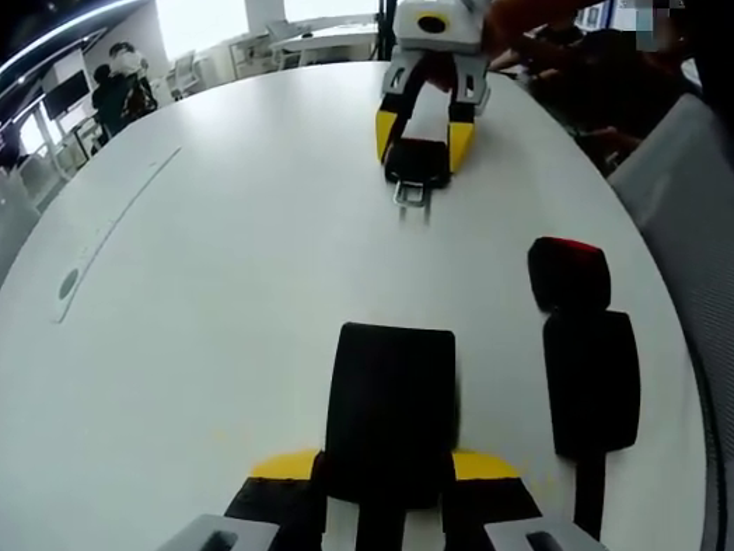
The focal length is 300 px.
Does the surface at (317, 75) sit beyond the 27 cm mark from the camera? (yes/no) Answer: yes
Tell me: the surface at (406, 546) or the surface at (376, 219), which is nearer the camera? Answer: the surface at (406, 546)
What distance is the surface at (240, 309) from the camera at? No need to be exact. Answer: approx. 17 cm
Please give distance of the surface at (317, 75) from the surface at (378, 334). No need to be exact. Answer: approx. 60 cm
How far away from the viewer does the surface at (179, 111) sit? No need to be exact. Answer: approx. 51 cm
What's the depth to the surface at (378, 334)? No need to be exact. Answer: approx. 11 cm
